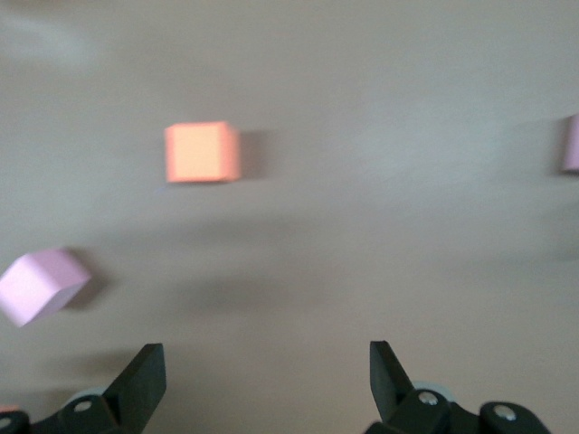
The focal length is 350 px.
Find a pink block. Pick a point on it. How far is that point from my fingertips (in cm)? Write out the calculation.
Where the fingertips would meet: pixel (268, 345), depth: about 16.4 cm
Pink block: pixel (40, 285), depth: about 40.7 cm
Forward = object depth - fingertip depth = 40.7 - 16.4 = 24.3 cm
Right of the fingertips: about -28.4 cm
Down from the fingertips: about 1.9 cm
Total distance = sqrt(forward^2 + right^2 + down^2) = sqrt(24.3^2 + (-28.4)^2 + 1.9^2) = 37.4 cm
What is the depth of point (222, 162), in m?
0.376
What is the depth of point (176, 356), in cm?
46.6
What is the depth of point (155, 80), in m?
0.439
